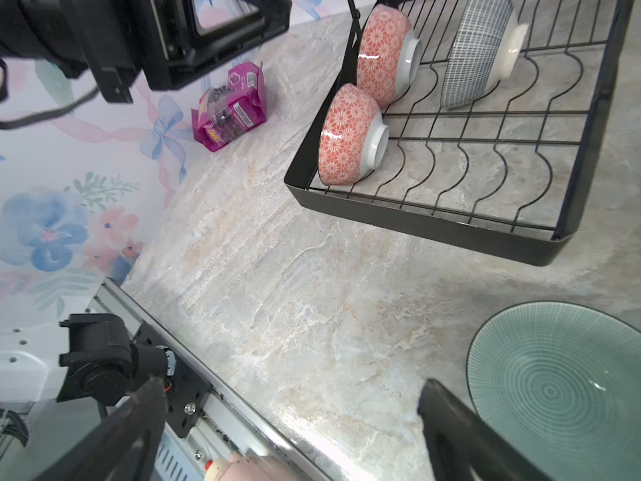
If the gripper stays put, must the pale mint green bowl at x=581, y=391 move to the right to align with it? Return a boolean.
false

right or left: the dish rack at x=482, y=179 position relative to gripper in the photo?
right

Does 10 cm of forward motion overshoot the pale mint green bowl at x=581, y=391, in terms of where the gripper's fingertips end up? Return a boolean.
true

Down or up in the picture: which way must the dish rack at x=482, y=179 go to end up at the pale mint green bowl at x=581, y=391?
down

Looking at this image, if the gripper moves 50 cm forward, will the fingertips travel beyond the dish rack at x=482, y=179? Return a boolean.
true

